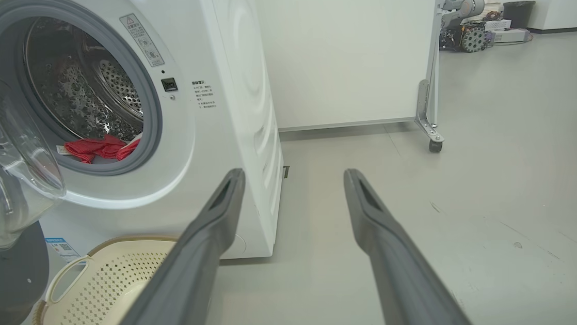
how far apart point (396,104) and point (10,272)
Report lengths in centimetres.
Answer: 111.3 cm or so.
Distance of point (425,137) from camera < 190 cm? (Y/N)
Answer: Y
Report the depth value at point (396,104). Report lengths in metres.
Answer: That's 1.003 m.
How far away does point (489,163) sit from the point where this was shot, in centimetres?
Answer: 83.9 cm.
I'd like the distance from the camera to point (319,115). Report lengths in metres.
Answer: It's roughly 1.036 m from the lens.
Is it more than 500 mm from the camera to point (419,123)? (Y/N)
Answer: Y
